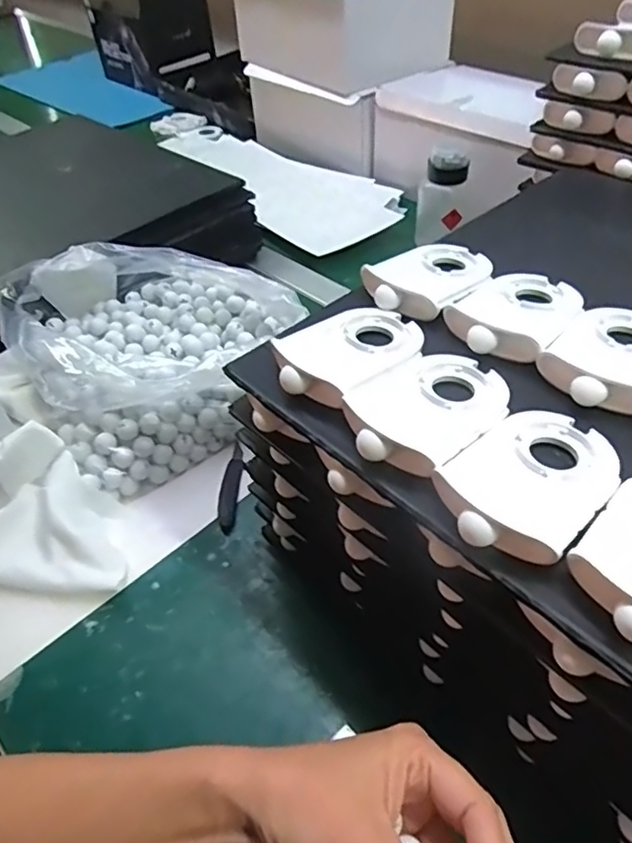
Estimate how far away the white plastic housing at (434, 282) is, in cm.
36.1
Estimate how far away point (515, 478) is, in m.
0.244
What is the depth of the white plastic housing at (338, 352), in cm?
31.7
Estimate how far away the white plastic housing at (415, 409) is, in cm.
28.3
